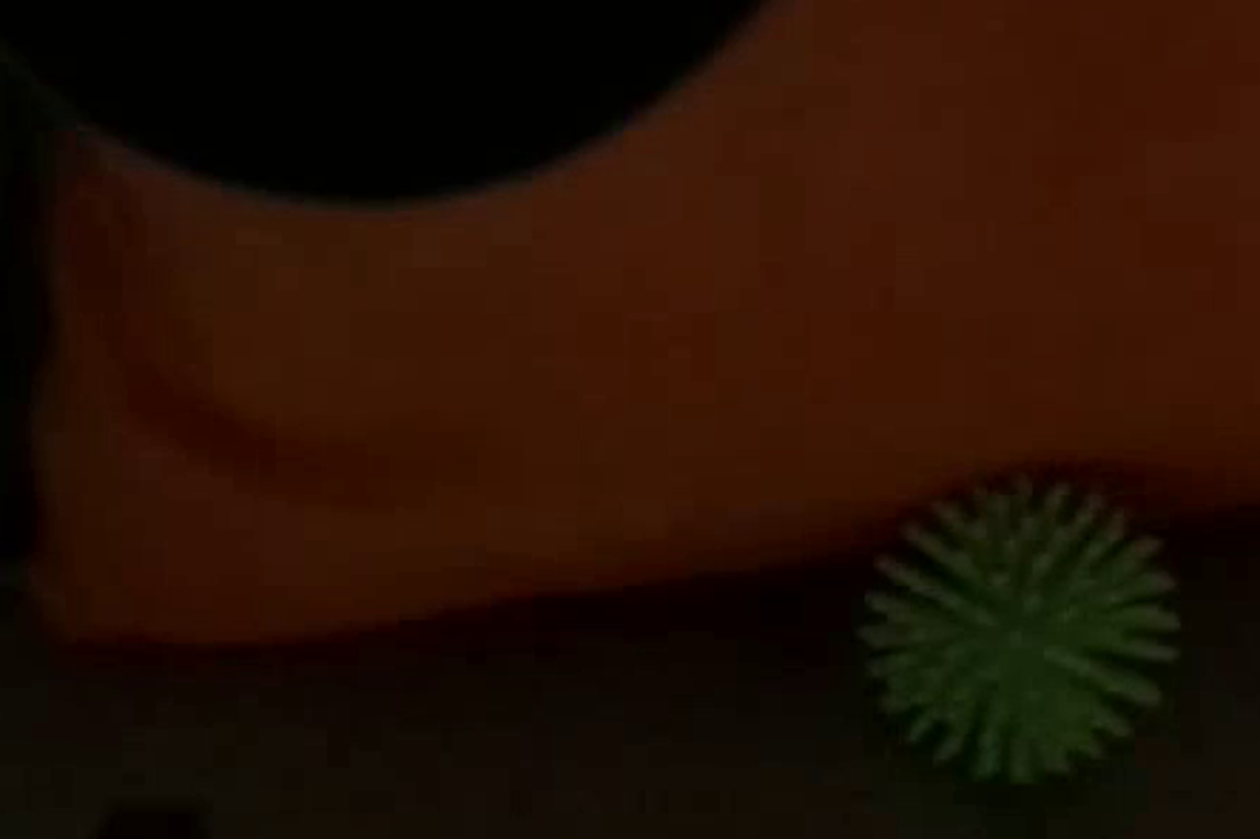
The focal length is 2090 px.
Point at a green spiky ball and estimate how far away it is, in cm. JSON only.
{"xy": [1025, 621], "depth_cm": 25.7}
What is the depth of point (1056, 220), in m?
0.216
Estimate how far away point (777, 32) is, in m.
0.194
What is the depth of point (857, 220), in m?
0.216
